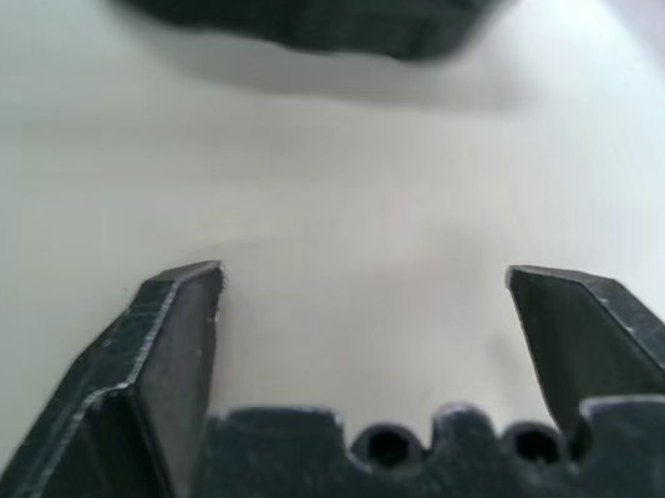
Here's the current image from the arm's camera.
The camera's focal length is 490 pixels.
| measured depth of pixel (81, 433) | 5 centimetres |
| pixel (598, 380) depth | 7 centimetres |
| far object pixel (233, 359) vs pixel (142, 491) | pixel (233, 359) |
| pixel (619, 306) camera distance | 7 centimetres |
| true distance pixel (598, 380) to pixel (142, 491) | 7 centimetres |
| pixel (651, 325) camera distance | 7 centimetres |
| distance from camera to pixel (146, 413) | 6 centimetres |
